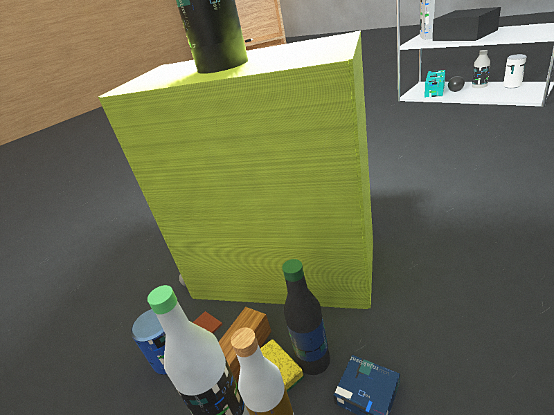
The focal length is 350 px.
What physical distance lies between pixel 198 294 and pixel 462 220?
2.190 ft

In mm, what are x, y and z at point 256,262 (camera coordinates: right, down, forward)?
(-41, 111, 708)

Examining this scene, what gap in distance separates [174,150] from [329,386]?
0.477m

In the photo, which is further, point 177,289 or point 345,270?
point 177,289

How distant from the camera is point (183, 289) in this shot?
86.2 cm

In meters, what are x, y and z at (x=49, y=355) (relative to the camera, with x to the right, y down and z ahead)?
(-0.497, 0.323, 0.770)

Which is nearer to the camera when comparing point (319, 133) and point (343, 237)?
point (319, 133)

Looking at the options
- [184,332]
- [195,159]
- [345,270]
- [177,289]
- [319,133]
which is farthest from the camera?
[177,289]

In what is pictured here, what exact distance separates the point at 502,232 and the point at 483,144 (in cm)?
47.0

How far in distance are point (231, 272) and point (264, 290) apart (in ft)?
0.265

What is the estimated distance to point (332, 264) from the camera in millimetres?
662

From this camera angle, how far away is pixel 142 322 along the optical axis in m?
0.646

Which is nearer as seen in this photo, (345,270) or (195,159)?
(195,159)

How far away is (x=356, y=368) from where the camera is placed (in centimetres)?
58.2

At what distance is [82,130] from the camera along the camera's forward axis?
2.350 metres

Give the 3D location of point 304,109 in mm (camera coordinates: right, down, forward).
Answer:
(39, -140, 504)

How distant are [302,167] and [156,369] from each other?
1.537 ft

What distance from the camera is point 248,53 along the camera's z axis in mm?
653

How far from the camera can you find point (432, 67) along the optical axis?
200.5cm

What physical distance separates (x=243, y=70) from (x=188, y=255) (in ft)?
1.311

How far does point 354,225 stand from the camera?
59.8cm

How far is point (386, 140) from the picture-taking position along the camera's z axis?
1337 mm

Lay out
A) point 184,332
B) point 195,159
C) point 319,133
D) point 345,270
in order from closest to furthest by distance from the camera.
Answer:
point 184,332
point 319,133
point 195,159
point 345,270
